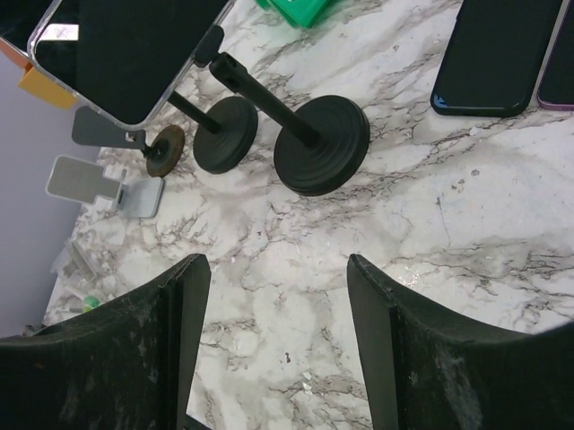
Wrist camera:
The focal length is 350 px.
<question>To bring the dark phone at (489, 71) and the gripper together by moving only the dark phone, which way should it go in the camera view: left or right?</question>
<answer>Left</answer>
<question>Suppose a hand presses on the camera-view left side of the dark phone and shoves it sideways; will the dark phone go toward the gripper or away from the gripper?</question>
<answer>Away from the gripper</answer>
